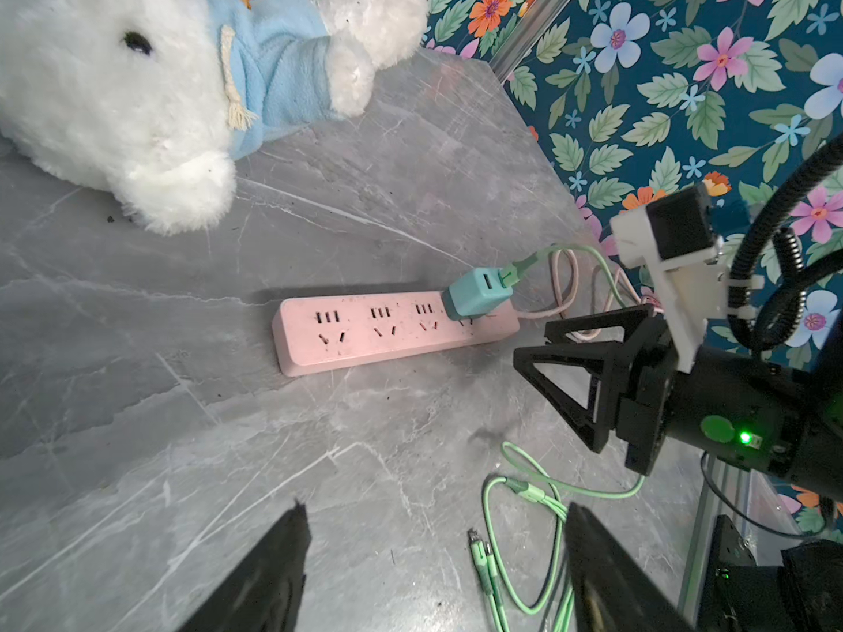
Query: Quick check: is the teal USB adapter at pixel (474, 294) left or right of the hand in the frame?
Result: Right
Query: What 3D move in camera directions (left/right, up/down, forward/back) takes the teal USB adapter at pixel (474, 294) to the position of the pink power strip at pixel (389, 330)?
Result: Left 6.5 centimetres, down 2.6 centimetres and back 1.7 centimetres
